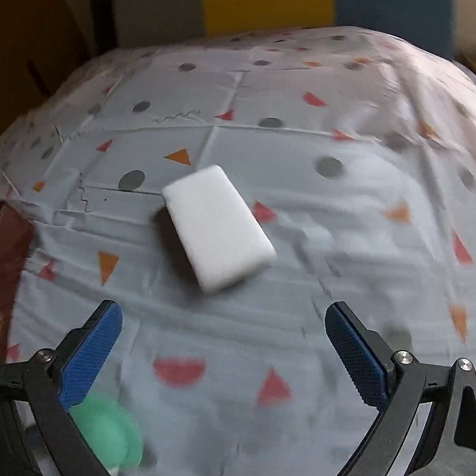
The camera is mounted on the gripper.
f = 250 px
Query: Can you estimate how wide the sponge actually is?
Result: Edge to edge, the sponge spans 5.7cm.
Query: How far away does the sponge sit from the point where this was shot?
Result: The estimated depth of the sponge from the camera is 18.6cm.
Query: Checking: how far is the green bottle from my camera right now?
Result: The green bottle sits 12.8cm from the camera.
